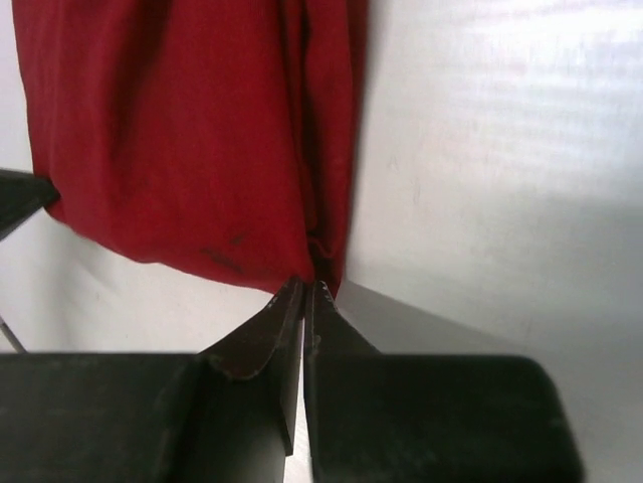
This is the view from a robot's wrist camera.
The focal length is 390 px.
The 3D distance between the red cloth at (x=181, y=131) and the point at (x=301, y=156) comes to 0.064 meters.
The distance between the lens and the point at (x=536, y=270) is 0.112 meters.
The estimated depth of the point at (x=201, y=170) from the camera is 0.172 meters.
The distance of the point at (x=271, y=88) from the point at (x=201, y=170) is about 0.051 meters.
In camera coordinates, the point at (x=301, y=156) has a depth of 0.148 meters.
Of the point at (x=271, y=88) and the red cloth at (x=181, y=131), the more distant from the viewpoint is the red cloth at (x=181, y=131).
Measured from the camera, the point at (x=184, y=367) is 0.037 meters away.
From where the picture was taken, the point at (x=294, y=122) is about 0.146 meters away.
